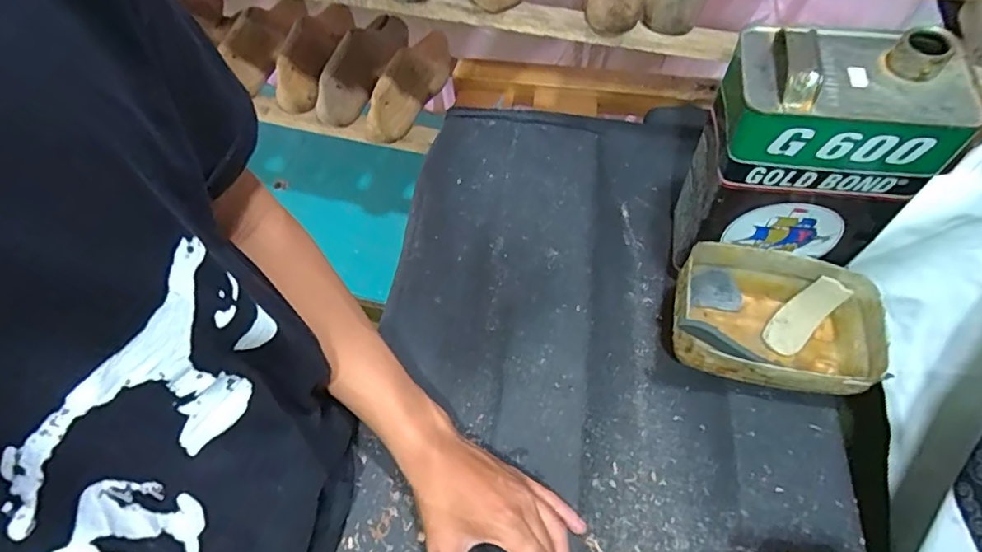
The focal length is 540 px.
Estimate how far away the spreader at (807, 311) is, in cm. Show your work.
Edges: (837, 280), (771, 350)
Physical span ~ 9.7 cm
Span in pixels = sqrt((837 - 771)**2 + (350 - 280)**2) = 96 px
Distance = focal length * physical span / span in pixels = 540 * 9.7 / 96 = 54.6 cm
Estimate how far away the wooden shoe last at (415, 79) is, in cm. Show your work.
Edges: (446, 37), (371, 133)
Physical span ~ 17.2 cm
Span in pixels = sqrt((446 - 371)**2 + (133 - 37)**2) = 122 px
Distance = focal length * physical span / span in pixels = 540 * 17.2 / 122 = 76.1 cm
